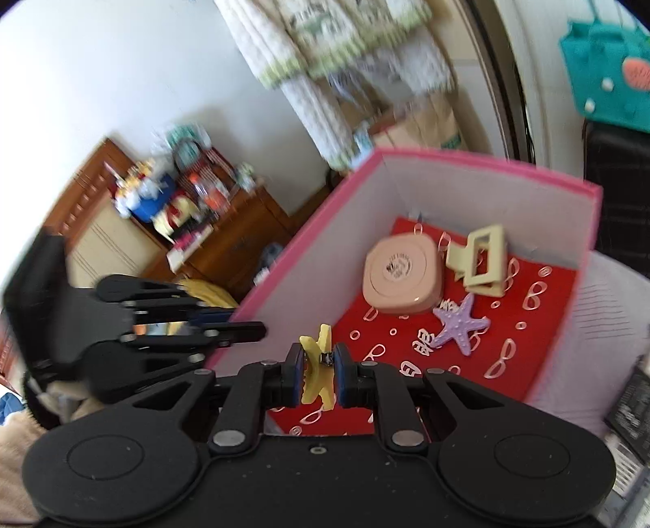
| the spot at pixel (174,224) depth (from camera) | 1.068 m. |
| estimated depth of the spot at pixel (361,64) | 0.991 m. |
| deeper object, the spot at pixel (560,332) vs the spot at pixel (118,124) | The spot at pixel (118,124). |
| far object the spot at pixel (500,123) vs the spot at pixel (433,201) | The spot at pixel (500,123). |
| depth at the spot at pixel (414,127) | 0.855 m. |
